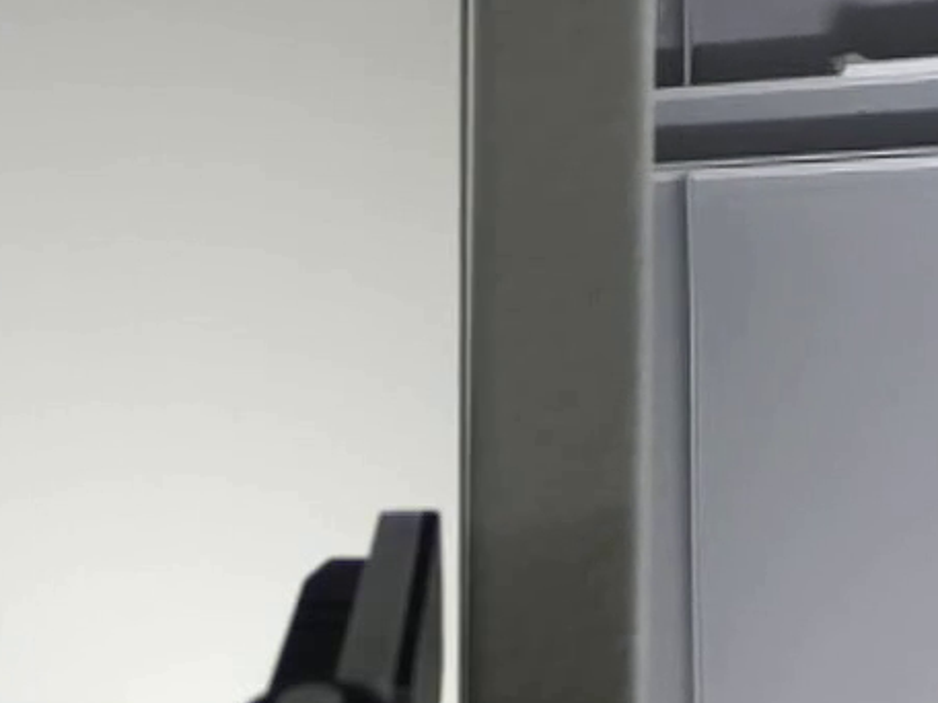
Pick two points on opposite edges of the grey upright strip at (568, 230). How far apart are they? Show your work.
True span ≈ 1.8 cm
Opposite edges: (466, 229), (651, 232)
Span in pixels = √((651 - 466)² + (232 - 229)²) = 185 px
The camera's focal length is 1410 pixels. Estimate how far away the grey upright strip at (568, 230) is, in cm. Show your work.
Depth = focal length · true span / span in pixels = 1410 · 1.8 / 185 = 13.7 cm
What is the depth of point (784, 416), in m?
0.77
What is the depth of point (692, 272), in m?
0.78
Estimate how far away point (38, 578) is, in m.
0.85
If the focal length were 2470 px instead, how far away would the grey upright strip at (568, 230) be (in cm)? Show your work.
Depth = focal length · true span / span in pixels = 2470 · 1.8 / 185 = 24.0 cm
